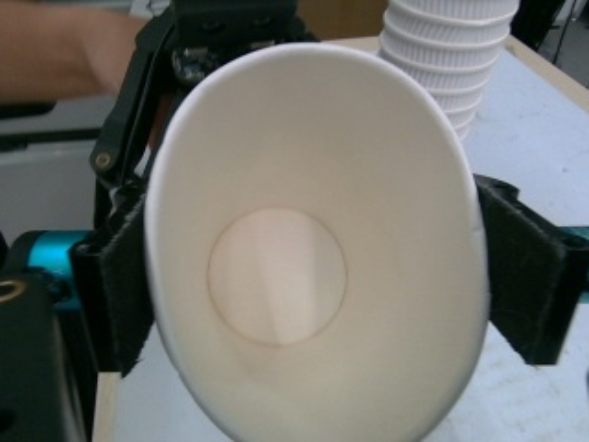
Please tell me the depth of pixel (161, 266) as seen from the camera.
0.083 m
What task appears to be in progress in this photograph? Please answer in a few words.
Gripping a paper cup
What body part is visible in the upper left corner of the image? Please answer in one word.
Arm
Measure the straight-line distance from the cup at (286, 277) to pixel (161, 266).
0.059 m
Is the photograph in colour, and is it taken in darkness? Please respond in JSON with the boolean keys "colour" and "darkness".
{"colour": true, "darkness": false}
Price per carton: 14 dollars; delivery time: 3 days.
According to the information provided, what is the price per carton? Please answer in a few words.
14 dollars
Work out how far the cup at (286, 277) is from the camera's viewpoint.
0.136 m
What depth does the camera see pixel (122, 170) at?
0.143 m
